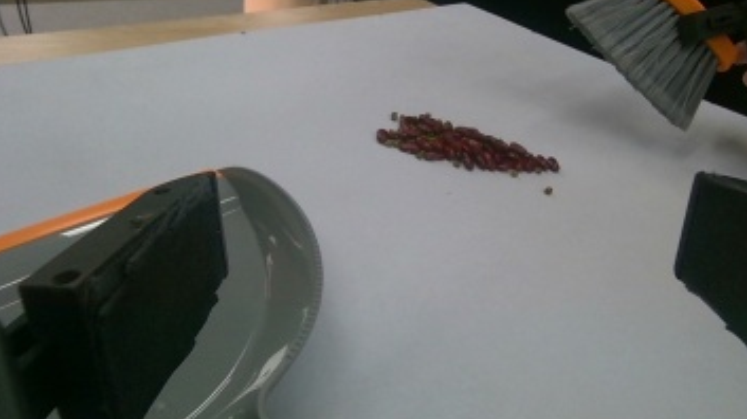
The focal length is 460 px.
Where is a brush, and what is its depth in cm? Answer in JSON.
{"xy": [648, 39], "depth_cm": 37.9}
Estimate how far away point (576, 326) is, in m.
0.23
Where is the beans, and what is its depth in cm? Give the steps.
Pixel: (466, 142)
Endpoints: (398, 128), (542, 172)
Size in pixels = sqrt((542 - 398)^2 + (172 - 128)^2) = 151 px
Physical size: about 11.3 cm
Distance = focal length * physical size / size in pixels = 460 * 11.3 / 151 = 34.4 cm
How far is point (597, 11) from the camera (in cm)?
38.0
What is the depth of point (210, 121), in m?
0.31
